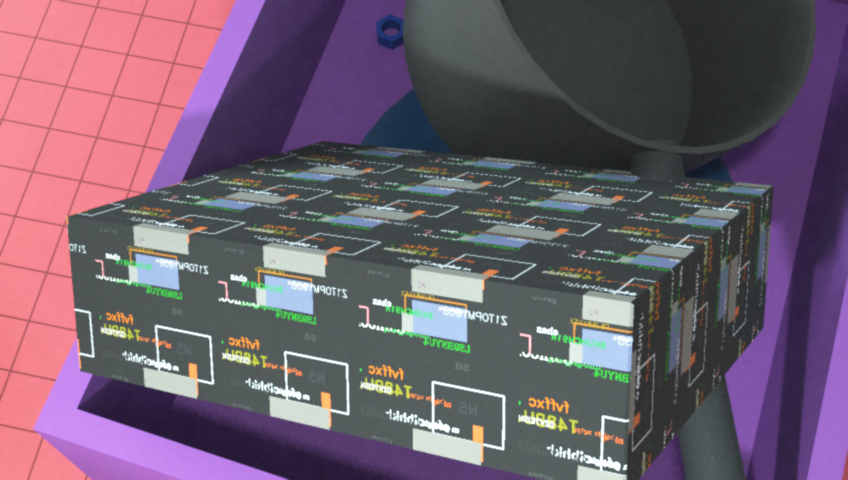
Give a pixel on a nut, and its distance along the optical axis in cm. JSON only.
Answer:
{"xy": [390, 24], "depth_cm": 66.9}

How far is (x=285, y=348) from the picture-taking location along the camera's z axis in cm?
40.0

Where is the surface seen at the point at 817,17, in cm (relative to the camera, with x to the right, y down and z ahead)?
(22.4, -12.6, 67.5)

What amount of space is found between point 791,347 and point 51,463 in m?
0.357

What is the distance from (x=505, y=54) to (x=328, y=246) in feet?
0.457

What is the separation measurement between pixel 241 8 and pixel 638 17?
21.4 cm

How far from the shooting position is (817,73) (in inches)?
25.99

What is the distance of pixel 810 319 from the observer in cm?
53.1

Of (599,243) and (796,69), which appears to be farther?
(796,69)

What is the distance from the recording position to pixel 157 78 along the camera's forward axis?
66.2 cm

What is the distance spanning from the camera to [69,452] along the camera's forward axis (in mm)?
484

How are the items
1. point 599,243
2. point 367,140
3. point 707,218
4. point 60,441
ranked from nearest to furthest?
1. point 599,243
2. point 707,218
3. point 60,441
4. point 367,140

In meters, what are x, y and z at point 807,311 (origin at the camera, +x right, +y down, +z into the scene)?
(0.175, 0.033, 0.543)

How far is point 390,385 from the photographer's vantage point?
1.254 feet

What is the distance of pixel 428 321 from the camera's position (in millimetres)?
369

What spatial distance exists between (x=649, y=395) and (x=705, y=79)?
0.974 ft

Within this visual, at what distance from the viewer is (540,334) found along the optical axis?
1.152 feet

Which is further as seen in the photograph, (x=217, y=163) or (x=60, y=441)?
(x=217, y=163)
